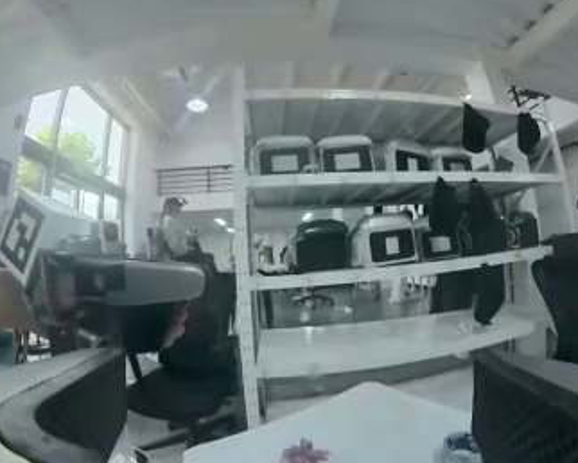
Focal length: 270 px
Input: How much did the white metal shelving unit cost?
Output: Can't tell from the photo.
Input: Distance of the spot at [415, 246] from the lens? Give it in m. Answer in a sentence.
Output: The depth is 1.22 m.
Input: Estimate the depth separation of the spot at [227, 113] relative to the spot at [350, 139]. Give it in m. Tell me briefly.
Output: 4.19 m.
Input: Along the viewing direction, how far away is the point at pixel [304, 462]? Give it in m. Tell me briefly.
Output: 0.41 m or so.
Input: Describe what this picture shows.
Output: A bright indoor workspace with a white metal rack holding rounded cases and dark hanging items, black chairs, a white table in front, a handheld device with a black-and-white marker on the left, and a person in a cap in the background.
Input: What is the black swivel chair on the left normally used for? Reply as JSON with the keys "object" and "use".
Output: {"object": "swivel chair", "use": "sitting on, usually at a desk or table"}
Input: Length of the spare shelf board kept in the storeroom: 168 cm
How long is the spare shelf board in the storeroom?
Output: 168 cm
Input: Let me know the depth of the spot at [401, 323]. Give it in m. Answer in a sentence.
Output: Its depth is about 1.52 m.
